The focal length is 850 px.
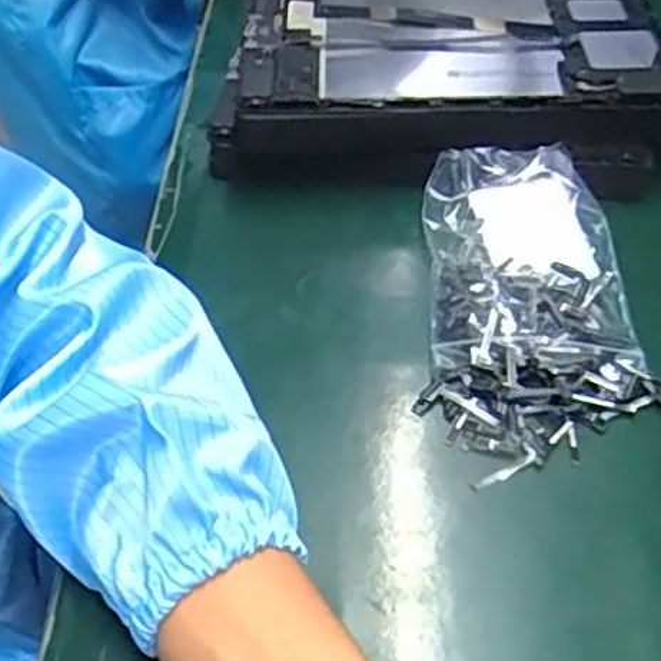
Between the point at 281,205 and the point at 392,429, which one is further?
the point at 281,205

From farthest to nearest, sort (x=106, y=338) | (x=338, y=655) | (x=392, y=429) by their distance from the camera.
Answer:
(x=392, y=429), (x=106, y=338), (x=338, y=655)

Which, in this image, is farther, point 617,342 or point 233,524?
point 617,342

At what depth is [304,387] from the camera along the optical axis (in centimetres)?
39.6

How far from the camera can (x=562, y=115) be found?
45.1 centimetres

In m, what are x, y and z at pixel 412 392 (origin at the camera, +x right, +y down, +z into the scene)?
(0.037, 0.028, 0.384)

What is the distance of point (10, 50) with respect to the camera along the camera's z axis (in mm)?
756

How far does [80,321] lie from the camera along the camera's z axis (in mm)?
313

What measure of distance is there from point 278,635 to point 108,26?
63.5 cm

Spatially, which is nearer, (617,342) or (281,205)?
(617,342)

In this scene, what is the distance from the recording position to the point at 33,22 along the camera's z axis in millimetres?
726

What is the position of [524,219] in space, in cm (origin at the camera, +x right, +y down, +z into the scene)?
(10.2, -5.9, 45.0)

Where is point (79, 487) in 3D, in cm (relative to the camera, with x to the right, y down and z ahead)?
(-9.1, 5.7, 30.4)

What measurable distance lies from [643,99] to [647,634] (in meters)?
0.28

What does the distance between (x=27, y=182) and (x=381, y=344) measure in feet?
0.57

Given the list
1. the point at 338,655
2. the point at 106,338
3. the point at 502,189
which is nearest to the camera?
the point at 338,655

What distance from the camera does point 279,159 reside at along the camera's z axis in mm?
472

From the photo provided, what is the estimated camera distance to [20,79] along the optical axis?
784 millimetres

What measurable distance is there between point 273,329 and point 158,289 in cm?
9.3

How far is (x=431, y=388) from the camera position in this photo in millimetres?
385

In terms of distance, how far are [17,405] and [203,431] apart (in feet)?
0.23

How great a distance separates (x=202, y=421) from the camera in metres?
0.29

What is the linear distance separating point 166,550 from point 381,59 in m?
0.32
